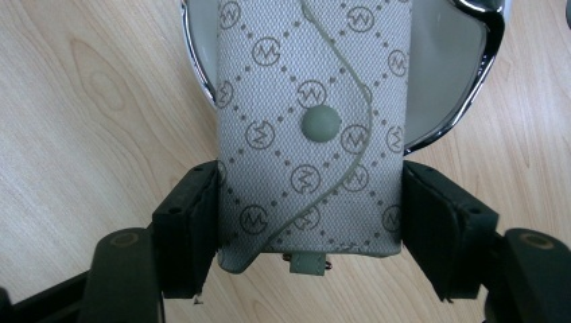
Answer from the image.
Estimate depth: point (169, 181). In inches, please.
About 8 inches.

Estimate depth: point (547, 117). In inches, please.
About 11 inches.

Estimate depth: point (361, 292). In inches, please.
About 10 inches.

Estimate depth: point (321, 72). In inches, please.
About 3 inches.

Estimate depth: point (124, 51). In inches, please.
About 7 inches.

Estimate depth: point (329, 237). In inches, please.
About 3 inches.

